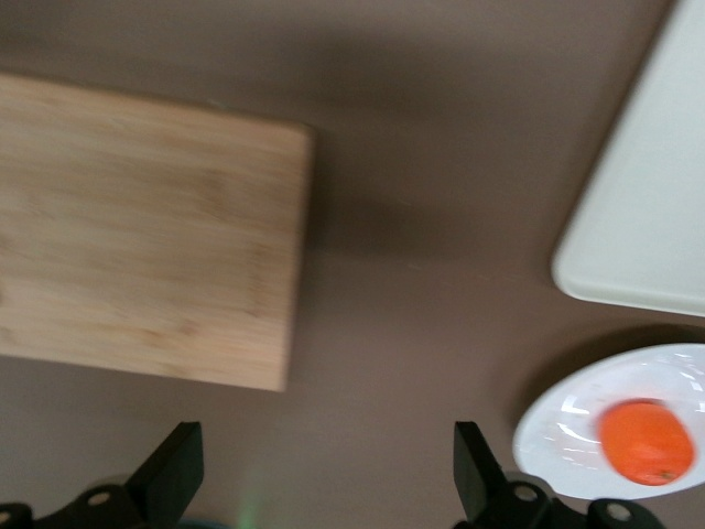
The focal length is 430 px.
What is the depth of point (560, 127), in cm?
26.4
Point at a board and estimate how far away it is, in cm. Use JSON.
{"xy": [152, 215], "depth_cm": 29.0}
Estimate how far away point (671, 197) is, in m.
0.28
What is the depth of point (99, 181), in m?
0.28
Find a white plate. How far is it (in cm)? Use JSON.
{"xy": [556, 443], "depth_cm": 42.5}
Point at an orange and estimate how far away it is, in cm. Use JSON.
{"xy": [647, 445], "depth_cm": 36.2}
